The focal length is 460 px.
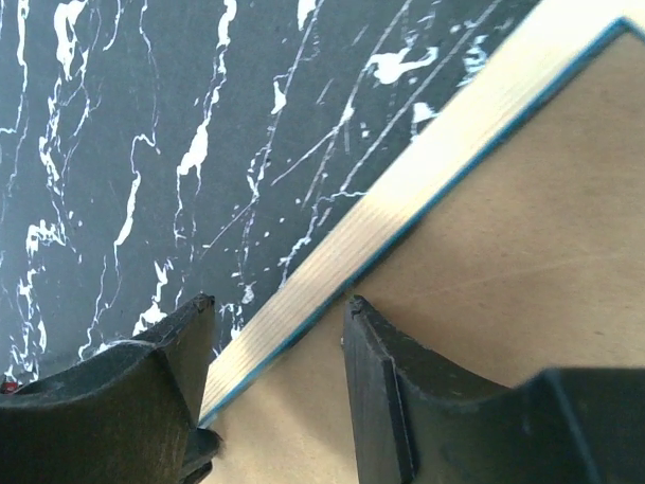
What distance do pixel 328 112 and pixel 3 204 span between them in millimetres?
306

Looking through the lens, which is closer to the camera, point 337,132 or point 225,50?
point 337,132

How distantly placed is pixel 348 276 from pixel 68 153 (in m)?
0.21

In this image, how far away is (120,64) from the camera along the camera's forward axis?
22.7 cm

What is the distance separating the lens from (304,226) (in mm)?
176

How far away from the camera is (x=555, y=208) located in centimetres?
11.4

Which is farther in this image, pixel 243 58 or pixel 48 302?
pixel 48 302

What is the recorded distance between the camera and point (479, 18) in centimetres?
13.0

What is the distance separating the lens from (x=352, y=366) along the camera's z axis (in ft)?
0.40

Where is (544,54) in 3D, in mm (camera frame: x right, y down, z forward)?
(50, -42, 106)

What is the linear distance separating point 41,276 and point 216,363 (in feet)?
0.64

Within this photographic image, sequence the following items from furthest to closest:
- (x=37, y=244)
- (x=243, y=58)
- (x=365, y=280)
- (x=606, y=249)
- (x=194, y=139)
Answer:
(x=37, y=244) → (x=194, y=139) → (x=243, y=58) → (x=365, y=280) → (x=606, y=249)

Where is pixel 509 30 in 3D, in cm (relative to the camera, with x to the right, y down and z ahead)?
(5.0, -5.7, 12.6)

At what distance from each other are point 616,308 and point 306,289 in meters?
0.09

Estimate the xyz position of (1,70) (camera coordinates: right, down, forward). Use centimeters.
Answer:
(-22.1, -11.8, 30.4)

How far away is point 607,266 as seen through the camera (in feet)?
0.36

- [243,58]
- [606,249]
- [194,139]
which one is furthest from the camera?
[194,139]

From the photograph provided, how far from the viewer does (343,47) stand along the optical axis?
0.509ft

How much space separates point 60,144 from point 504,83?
0.859 ft

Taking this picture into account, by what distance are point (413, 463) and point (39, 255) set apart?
0.33 meters

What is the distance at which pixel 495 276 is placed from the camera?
0.411ft

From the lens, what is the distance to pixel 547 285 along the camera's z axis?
11.8 cm

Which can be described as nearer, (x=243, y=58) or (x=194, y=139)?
(x=243, y=58)
